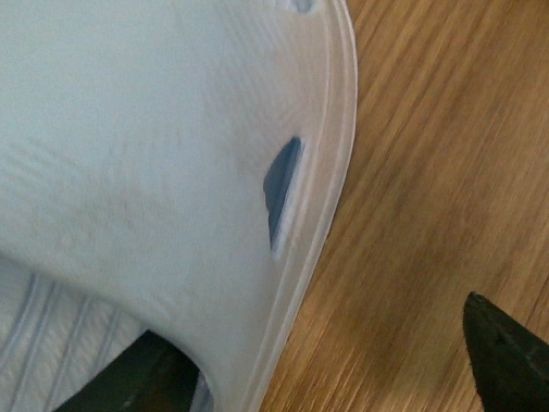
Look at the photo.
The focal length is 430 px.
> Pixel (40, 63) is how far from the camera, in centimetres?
7.9 cm
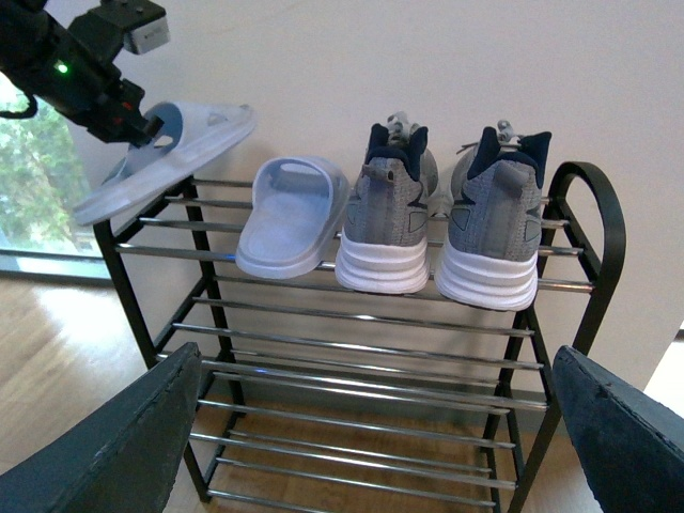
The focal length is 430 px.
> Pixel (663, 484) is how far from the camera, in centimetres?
6.9 cm
